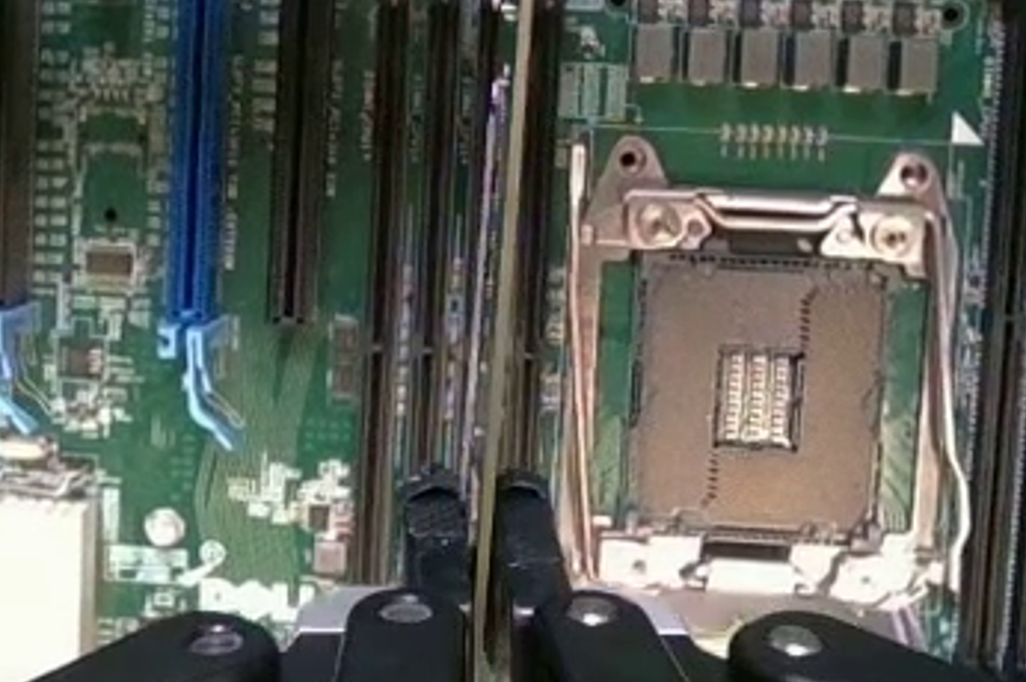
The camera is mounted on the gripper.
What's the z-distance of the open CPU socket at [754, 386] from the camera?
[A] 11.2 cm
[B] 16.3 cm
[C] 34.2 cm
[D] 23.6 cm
D
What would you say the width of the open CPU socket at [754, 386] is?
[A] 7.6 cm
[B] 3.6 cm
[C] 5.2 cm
A
